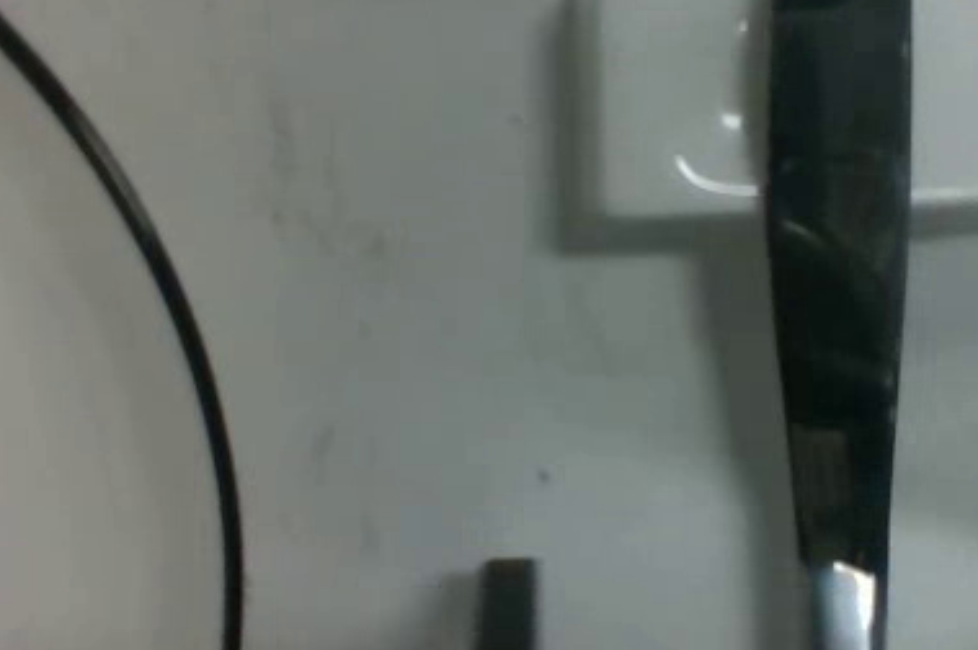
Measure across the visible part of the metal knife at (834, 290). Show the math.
Real span ~ 1.6 cm
Edges: (772, 289), (904, 292)
Span in the image = sqrt((904 - 772)**2 + (292 - 289)**2) = 132 px
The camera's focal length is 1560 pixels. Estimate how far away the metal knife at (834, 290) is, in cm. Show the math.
Depth = focal length * real span / span in the image = 1560 * 1.6 / 132 = 18.9 cm
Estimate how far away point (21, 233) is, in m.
0.20
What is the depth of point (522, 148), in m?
0.20
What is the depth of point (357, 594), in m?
0.21
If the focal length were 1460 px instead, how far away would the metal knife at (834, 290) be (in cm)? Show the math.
Depth = focal length * real span / span in the image = 1460 * 1.6 / 132 = 17.7 cm
